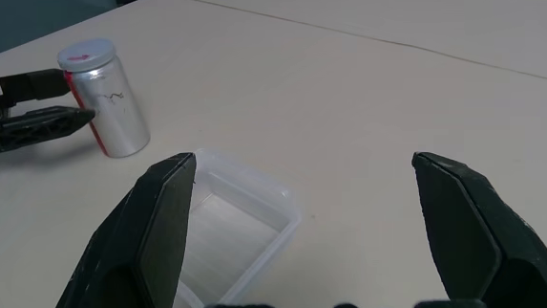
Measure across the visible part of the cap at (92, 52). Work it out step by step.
Physical size ≈ 5.0 cm
Endpoints: (58, 63), (113, 47)
Apparent size = √((113 - 58)² + (63 - 47)²) = 57 px
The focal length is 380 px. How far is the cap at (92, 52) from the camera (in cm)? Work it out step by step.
Depth = focal length × physical size / apparent size = 380 × 5.0 / 57 = 33.3 cm
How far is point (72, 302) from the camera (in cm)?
6.9
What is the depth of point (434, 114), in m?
0.396
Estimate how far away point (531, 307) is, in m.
0.072
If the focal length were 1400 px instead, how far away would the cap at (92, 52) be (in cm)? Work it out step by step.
Depth = focal length × physical size / apparent size = 1400 × 5.0 / 57 = 122.8 cm
